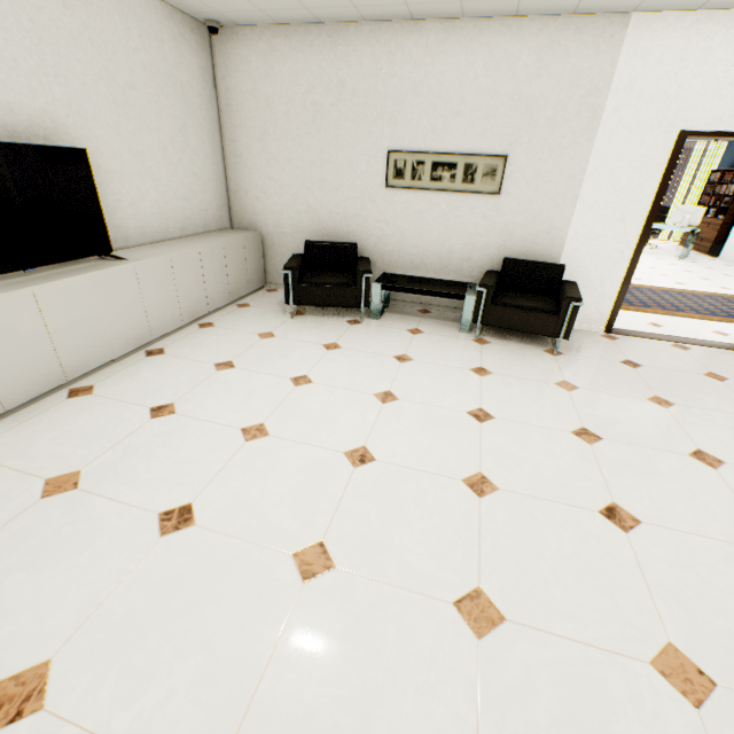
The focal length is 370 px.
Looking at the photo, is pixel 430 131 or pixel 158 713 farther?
pixel 430 131

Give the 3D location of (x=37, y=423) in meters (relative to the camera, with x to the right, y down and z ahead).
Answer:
(-2.23, 0.38, 2.48)

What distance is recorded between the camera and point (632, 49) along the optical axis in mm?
3426

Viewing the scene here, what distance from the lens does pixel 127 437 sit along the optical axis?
240cm

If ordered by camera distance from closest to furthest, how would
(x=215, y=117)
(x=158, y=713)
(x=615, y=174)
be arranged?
(x=158, y=713) < (x=615, y=174) < (x=215, y=117)

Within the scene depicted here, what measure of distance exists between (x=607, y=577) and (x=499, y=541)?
484mm

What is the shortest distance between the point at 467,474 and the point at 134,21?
491cm

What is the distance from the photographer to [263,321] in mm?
4305

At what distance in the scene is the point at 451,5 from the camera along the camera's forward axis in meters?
3.37

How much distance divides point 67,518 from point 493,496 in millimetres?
2253

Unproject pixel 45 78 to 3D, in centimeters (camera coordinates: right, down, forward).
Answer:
(-247, -222, 282)

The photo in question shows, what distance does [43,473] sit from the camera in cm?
210

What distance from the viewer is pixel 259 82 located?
173 inches

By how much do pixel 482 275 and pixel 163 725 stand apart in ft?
15.4

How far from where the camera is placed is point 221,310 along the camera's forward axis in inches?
180

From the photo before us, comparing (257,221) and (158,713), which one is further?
(257,221)

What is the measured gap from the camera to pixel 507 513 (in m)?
2.01

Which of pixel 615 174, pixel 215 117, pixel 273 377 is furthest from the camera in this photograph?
pixel 215 117

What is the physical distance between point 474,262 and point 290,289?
2304mm

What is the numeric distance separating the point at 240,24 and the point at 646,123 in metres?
4.46

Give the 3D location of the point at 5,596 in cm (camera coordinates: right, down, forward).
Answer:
(-148, 94, 150)

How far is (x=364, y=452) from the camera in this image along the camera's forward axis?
7.84 feet
